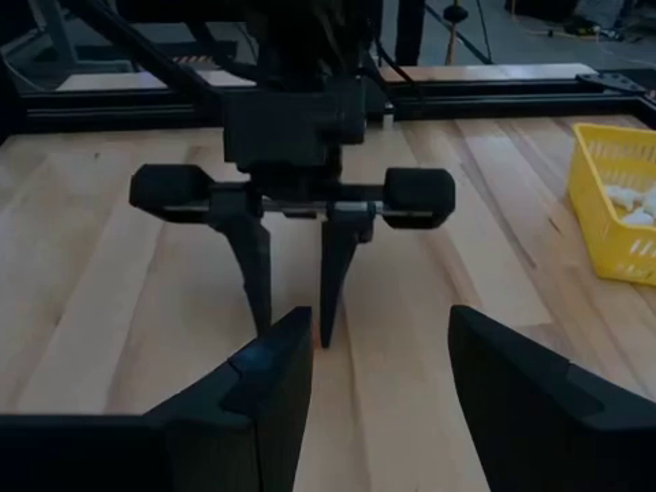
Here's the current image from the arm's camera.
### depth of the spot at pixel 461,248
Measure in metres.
The camera is 0.341 metres from the spot at pixel 461,248.

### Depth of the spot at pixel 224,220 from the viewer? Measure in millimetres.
About 255 millimetres.

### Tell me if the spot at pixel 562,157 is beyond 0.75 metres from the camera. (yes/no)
no

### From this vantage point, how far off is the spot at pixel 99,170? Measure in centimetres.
Looks like 42.8 centimetres.

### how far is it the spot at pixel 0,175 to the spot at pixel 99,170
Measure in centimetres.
About 9.0 centimetres apart.

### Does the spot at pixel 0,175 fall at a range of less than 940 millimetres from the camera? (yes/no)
yes

